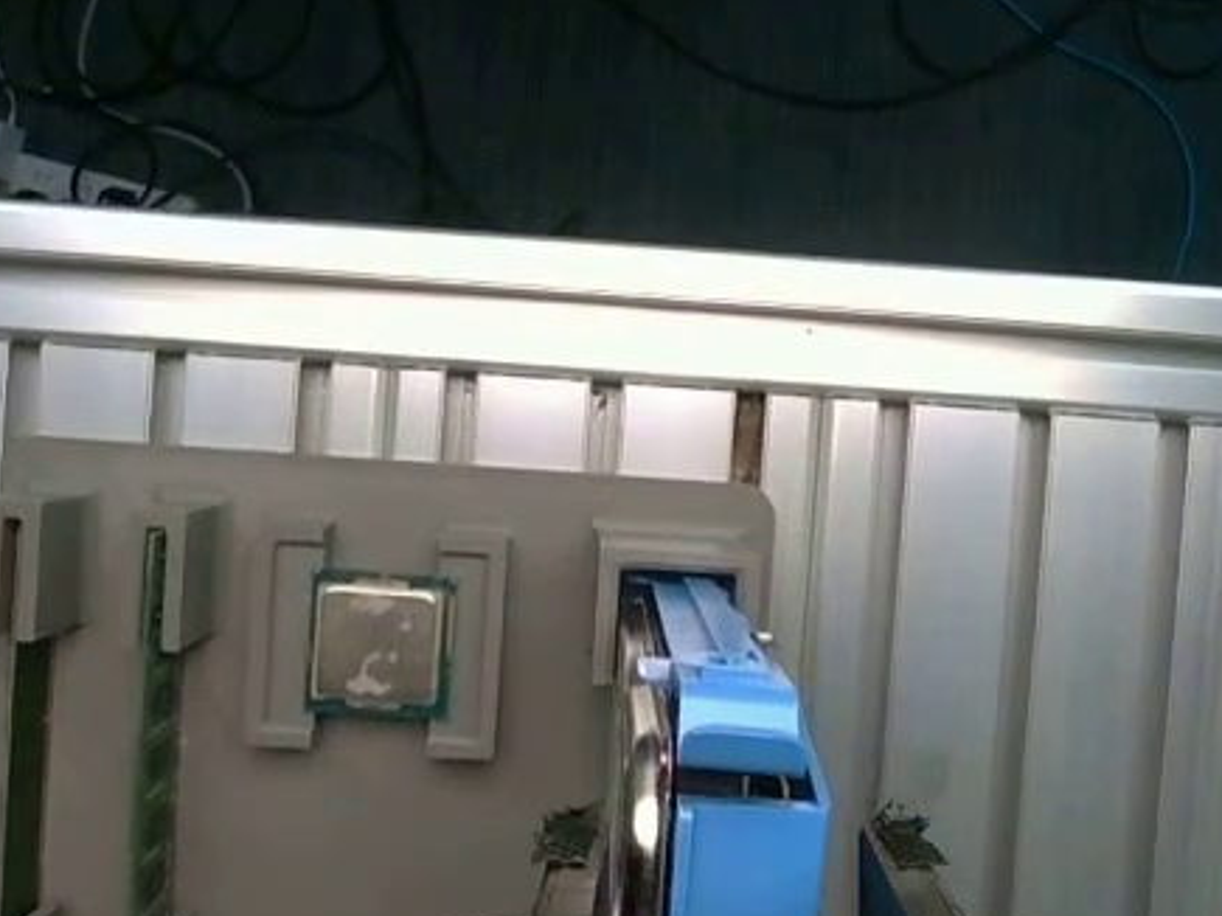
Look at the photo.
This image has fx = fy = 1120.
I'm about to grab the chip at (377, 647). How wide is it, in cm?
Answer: 3.5
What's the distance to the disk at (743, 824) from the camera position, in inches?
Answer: 5.8
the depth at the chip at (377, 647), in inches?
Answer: 11.2
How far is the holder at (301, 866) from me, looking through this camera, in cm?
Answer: 29.5
